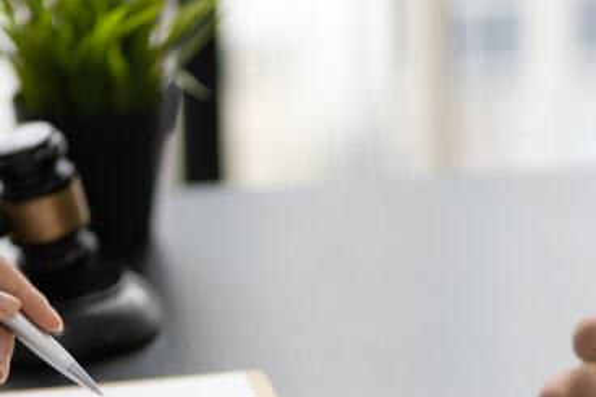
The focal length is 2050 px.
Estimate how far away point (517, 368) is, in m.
1.442
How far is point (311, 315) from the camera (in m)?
1.627
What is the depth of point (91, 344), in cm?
151.2
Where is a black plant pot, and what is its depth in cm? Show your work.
Pixel: (117, 166)
Edges: (110, 114), (127, 253)
Size in the image = sqrt((127 - 110)^2 + (253 - 114)^2) = 140 px
True size: about 12.6 cm
Distance = focal length * true size / size in the image = 2050 * 12.6 / 140 = 184.5 cm
